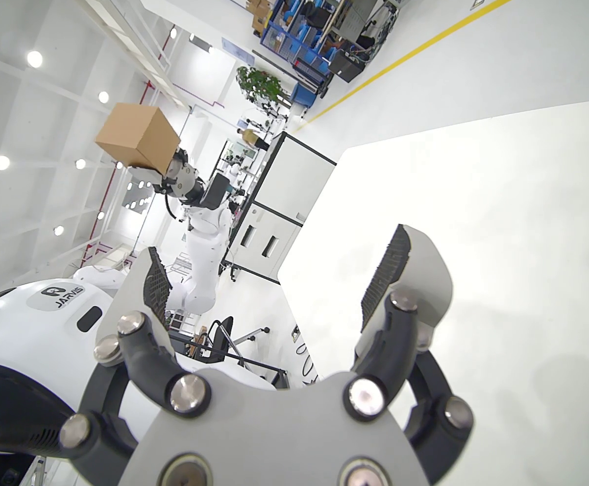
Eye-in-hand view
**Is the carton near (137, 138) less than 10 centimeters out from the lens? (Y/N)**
N

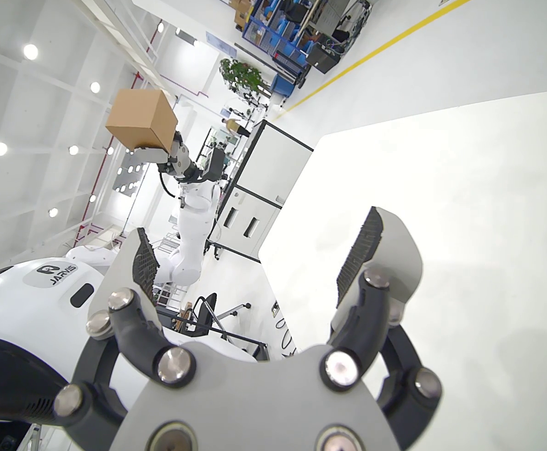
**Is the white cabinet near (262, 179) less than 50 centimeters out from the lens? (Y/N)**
N

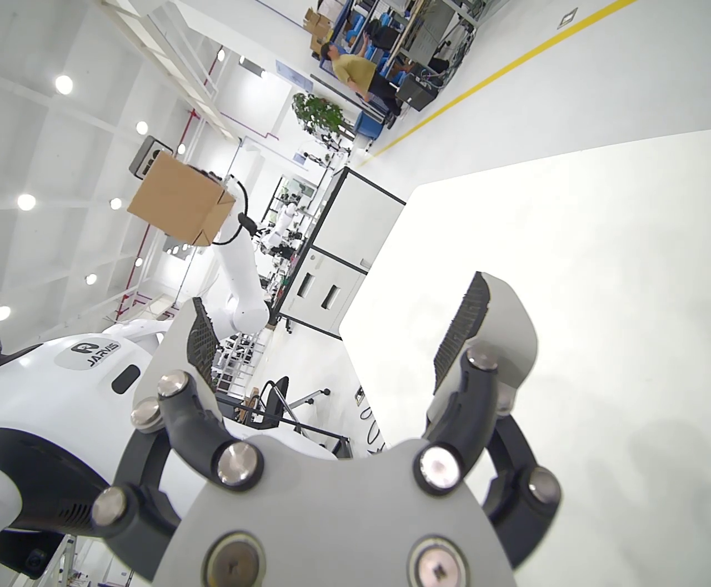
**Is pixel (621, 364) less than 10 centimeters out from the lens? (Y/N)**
N

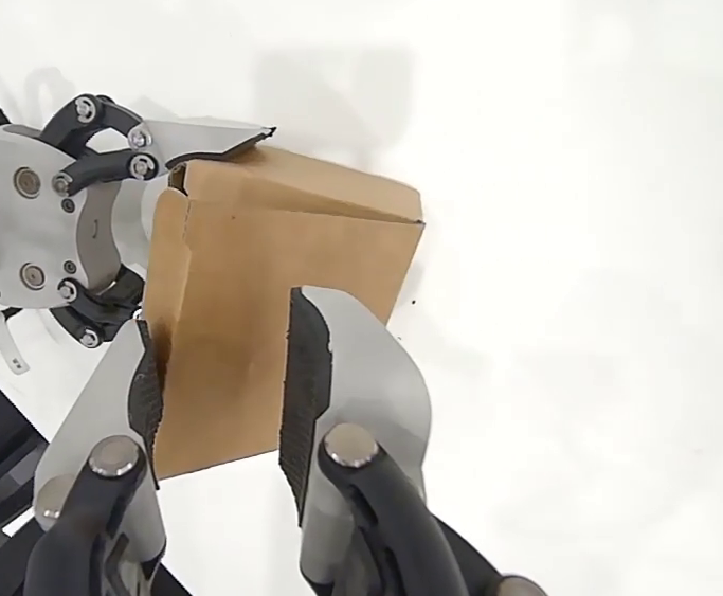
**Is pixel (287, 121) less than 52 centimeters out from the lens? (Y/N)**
Y

